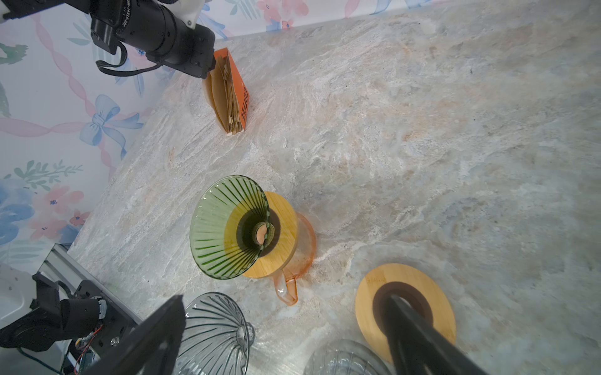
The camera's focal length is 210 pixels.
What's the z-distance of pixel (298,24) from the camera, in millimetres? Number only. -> 580
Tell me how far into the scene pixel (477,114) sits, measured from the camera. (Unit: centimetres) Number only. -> 31.5
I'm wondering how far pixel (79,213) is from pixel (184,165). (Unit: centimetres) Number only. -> 39.3
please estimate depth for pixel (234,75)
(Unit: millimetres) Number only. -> 438
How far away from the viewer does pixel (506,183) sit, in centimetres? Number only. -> 27.1
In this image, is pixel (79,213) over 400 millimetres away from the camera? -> Yep.
